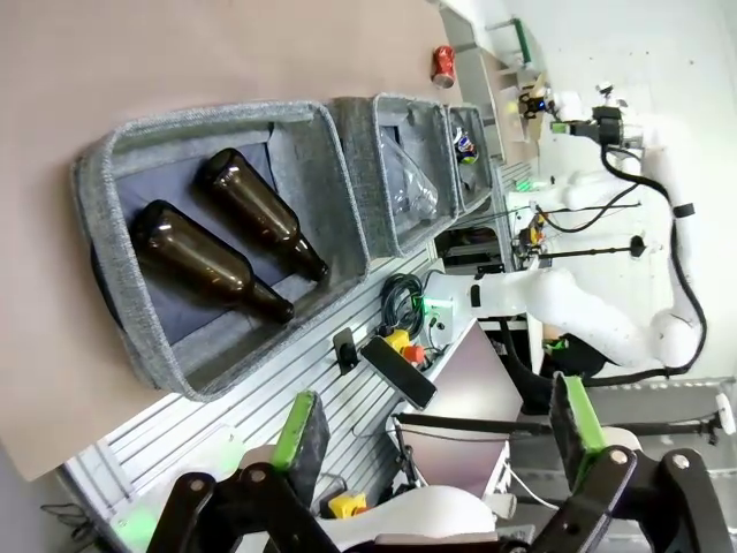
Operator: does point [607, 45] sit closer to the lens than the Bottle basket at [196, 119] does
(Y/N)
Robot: N
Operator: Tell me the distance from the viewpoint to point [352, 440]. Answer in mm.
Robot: 832 millimetres
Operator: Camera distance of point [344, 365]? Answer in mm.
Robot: 822 millimetres
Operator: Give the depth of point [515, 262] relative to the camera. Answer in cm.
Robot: 211 centimetres
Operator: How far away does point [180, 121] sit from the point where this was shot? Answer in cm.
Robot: 29 centimetres
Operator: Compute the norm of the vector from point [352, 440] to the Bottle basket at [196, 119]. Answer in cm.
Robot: 71 centimetres
